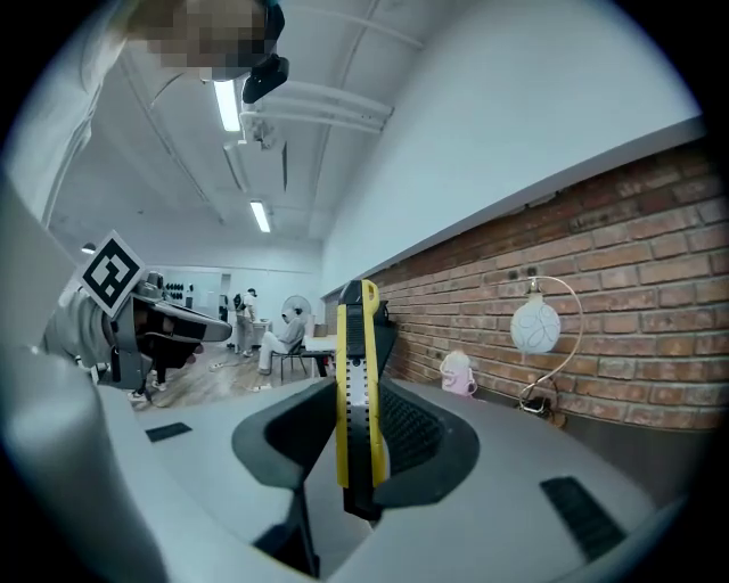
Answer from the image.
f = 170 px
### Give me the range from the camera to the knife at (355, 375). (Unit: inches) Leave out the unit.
4.1

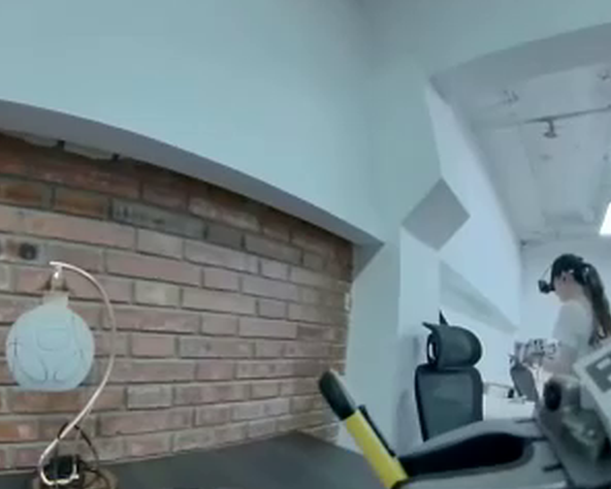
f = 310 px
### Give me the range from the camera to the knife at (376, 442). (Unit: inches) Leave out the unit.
6.7

